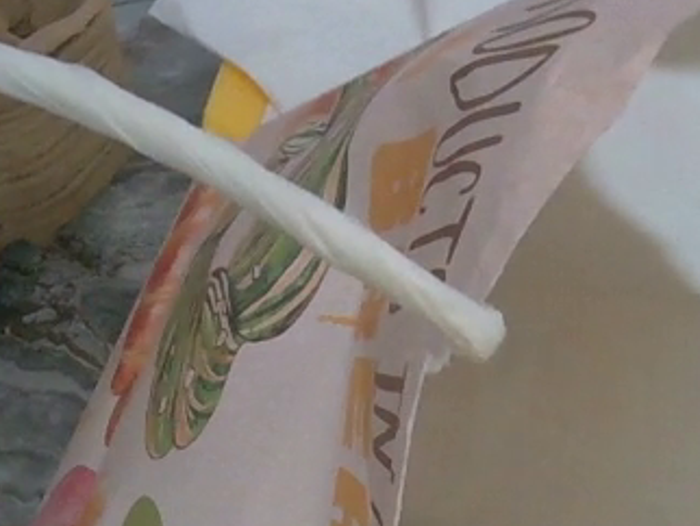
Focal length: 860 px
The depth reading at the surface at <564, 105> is 83 mm.
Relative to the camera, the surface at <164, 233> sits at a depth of 471 mm.
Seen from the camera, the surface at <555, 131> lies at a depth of 82 mm.
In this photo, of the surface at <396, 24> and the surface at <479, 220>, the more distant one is the surface at <396, 24>.
